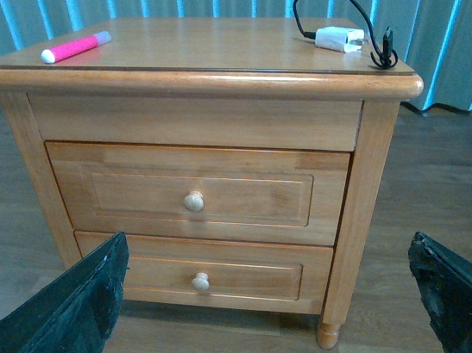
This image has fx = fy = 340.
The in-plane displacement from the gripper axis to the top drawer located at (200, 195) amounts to 5.2 centimeters to the left and 18.1 centimeters down.
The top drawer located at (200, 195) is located 33.6 centimeters from the end effector's fingertips.
